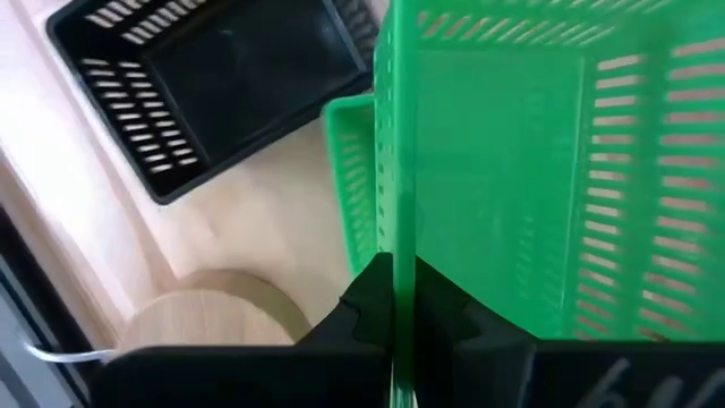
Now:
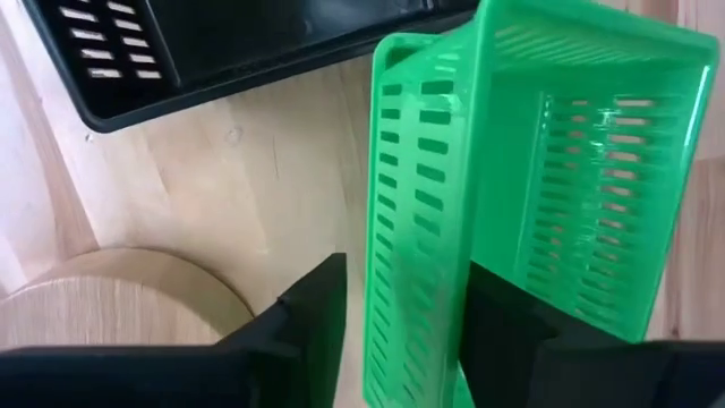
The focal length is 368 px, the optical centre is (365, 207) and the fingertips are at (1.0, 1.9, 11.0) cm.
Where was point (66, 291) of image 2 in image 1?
[170, 304]
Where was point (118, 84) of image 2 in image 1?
[169, 173]
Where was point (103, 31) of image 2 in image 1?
[157, 142]
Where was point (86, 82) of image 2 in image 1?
[151, 176]
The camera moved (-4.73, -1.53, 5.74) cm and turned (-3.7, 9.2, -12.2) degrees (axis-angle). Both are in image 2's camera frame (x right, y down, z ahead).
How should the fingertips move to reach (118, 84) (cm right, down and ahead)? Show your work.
In image 1: (169, 173)
Lens distortion: small, but the shift is too small to rely on once the turn is undone
Depth ≈ 14.3 cm
Right of the camera = (x - centre x) * depth / focal length = (118 - 365) * 14.3 / 368 = -9.6 cm
Down from the camera = (y - centre y) * depth / focal length = (84 - 207) * 14.3 / 368 = -4.8 cm
Offset = (right, down, depth) - fingertips = (-9.6, -4.8, 14.3) - (1.0, 1.9, 11.0) = (-10.6, -6.7, 3.3) cm
Would closing now pinch that exact spot? no
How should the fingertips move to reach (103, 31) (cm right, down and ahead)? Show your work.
In image 1: (157, 142)
Lens distortion: small, but the shift is too small to rely on once the turn is undone
Depth ≈ 14.3 cm
Right of the camera = (x - centre x) * depth / focal length = (103 - 365) * 14.3 / 368 = -10.2 cm
Down from the camera = (y - centre y) * depth / focal length = (31 - 207) * 14.3 / 368 = -6.8 cm
Offset = (right, down, depth) - fingertips = (-10.2, -6.8, 14.3) - (1.0, 1.9, 11.0) = (-11.2, -8.7, 3.3) cm
Would closing now pinch that exact spot? no
